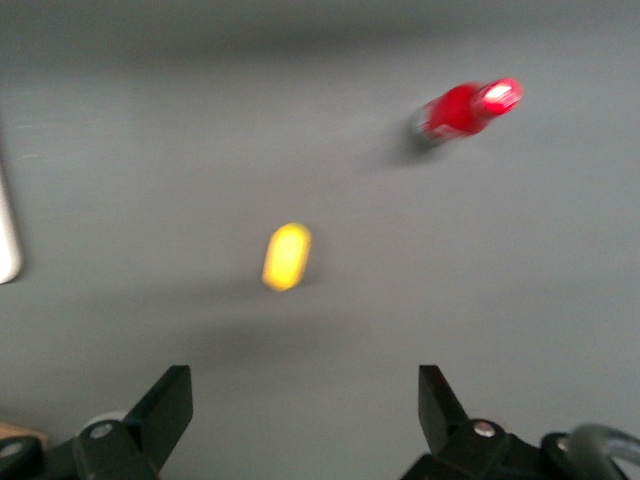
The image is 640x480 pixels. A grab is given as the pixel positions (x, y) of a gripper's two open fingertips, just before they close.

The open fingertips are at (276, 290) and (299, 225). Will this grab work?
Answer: Yes

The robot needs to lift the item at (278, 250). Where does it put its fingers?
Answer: [[263, 256], [308, 261]]

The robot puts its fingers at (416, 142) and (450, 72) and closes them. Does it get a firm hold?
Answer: No

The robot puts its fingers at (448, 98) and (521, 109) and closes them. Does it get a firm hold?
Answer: Yes

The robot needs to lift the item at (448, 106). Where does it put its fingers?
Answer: [[469, 78], [486, 138]]

